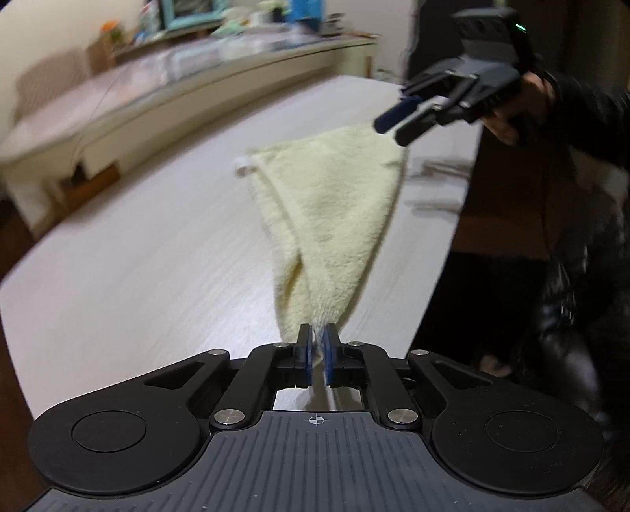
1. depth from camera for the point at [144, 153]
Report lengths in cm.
about 33.4 cm
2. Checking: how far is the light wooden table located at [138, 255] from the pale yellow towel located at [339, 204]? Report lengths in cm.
about 19.4 cm
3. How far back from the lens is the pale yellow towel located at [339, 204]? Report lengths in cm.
about 26.7 cm
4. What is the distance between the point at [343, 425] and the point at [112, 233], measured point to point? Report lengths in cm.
about 30.5 cm
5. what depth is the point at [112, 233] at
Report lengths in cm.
about 25.7 cm
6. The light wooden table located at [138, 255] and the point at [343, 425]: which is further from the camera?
the light wooden table located at [138, 255]
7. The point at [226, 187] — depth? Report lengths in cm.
about 30.2 cm
